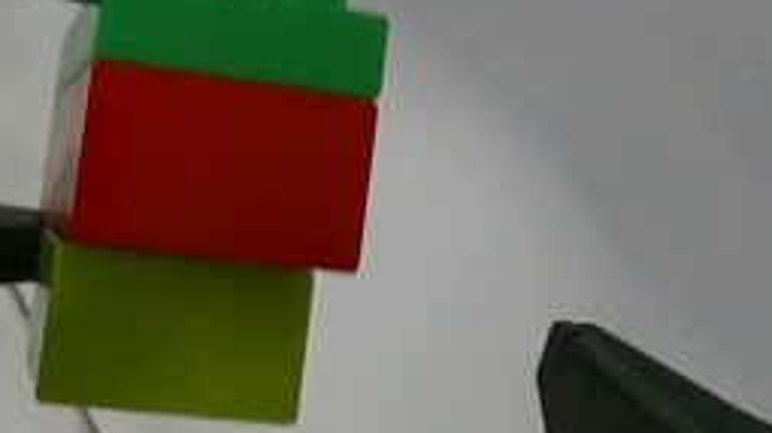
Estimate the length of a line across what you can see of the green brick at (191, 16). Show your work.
Actual span ≈ 3.3 cm
Edges: (83, 11), (385, 26)
Span in the image = √((385 - 83)² + (26 - 11)²) = 302 px
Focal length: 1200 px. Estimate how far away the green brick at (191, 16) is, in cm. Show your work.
Depth = focal length · actual span / span in the image = 1200 · 3.3 / 302 = 13.1 cm
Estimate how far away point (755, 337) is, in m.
0.268
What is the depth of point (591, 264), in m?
0.296
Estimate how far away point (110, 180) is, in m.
0.125
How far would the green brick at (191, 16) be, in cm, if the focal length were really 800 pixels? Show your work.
Depth = focal length · actual span / span in the image = 800 · 3.3 / 302 = 8.7 cm
